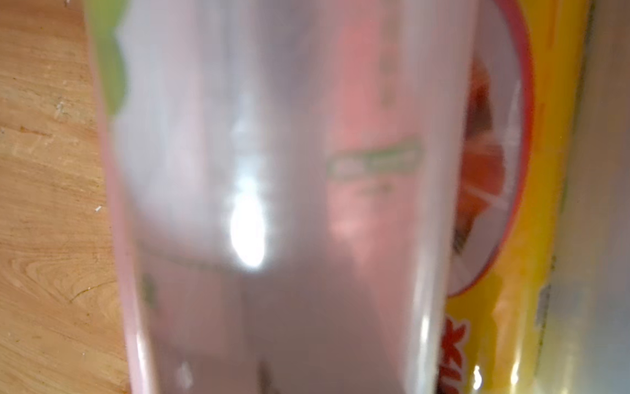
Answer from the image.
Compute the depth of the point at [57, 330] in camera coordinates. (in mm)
About 242 mm
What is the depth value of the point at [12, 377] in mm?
About 265 mm
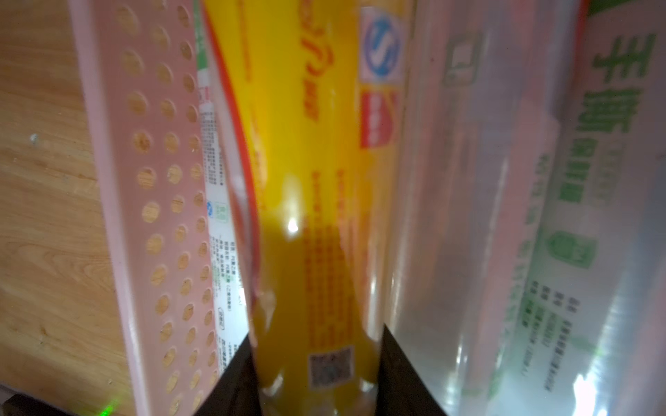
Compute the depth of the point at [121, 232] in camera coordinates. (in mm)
About 104 mm
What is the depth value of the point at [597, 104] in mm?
About 67 mm
